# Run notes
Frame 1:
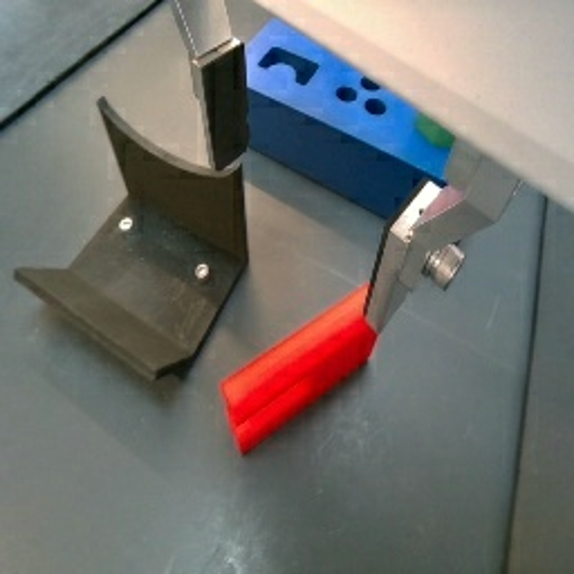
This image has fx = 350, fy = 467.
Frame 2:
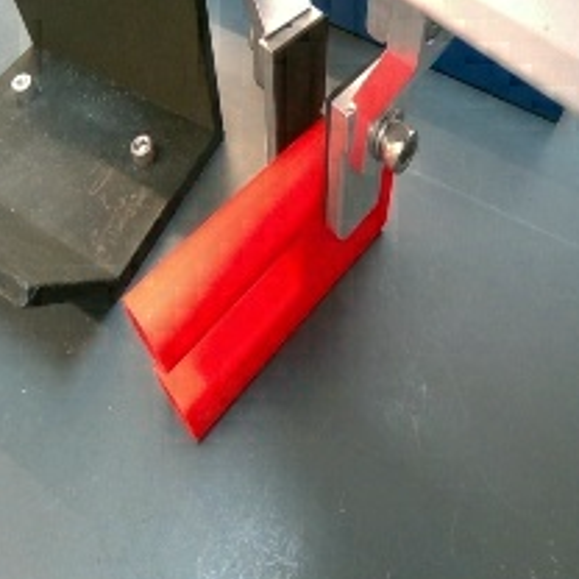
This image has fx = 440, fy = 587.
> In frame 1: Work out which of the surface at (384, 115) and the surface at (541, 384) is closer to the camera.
The surface at (541, 384) is nearer the lens.
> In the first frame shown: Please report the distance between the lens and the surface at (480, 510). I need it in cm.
Roughly 20.4 cm from the viewpoint.
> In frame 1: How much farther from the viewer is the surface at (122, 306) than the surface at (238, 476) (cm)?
Something like 4.3 cm.
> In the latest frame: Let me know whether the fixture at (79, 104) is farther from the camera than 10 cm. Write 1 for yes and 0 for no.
1
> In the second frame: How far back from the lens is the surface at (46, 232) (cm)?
Maybe 18.0 cm.
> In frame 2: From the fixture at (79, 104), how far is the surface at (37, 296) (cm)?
10.6 cm
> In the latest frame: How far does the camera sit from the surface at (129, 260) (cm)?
I'd estimate 17.4 cm.
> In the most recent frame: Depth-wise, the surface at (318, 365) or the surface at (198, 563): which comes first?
It looks like the surface at (198, 563) is nearer.
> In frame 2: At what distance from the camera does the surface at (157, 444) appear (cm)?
Maybe 15.1 cm.
